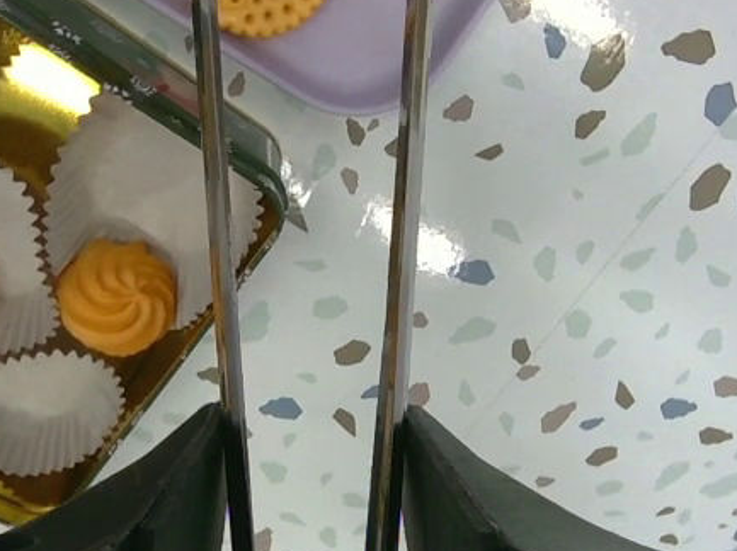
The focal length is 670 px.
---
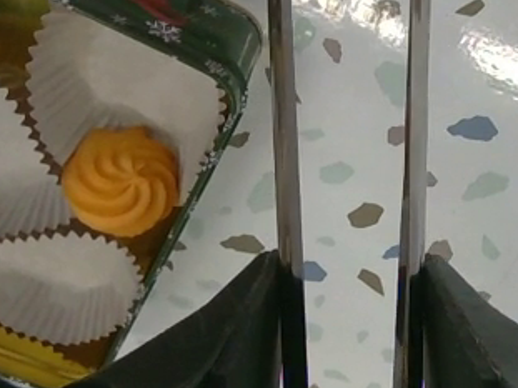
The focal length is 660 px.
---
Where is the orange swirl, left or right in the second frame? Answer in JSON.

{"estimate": "left"}

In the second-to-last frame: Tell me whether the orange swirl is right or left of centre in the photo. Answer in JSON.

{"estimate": "left"}

